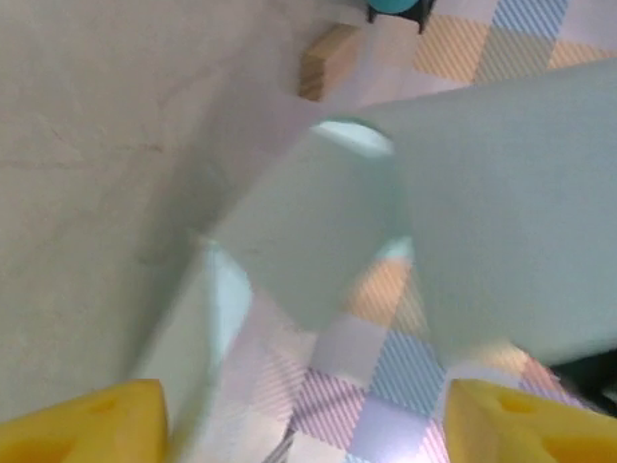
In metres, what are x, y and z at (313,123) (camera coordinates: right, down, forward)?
(0.004, -0.075, 0.362)

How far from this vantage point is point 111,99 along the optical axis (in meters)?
0.16

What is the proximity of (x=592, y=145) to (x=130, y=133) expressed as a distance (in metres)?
0.14

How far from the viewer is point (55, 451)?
0.07 m

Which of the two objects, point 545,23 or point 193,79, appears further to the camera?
point 545,23

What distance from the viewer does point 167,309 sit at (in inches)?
9.74

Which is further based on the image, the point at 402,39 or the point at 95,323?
the point at 402,39

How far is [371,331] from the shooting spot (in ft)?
2.37

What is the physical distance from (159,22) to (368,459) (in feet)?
2.20

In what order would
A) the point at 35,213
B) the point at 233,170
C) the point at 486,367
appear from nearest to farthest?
the point at 35,213 < the point at 233,170 < the point at 486,367

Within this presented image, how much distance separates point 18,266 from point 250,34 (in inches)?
5.58

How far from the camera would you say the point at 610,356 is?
0.731ft

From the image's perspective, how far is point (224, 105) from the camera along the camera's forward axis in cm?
23.2

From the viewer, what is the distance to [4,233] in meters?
0.14

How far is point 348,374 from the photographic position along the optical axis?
0.72 meters

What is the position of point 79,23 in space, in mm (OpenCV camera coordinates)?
(-62, -57, 139)

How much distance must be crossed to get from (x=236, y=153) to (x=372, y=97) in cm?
28.6

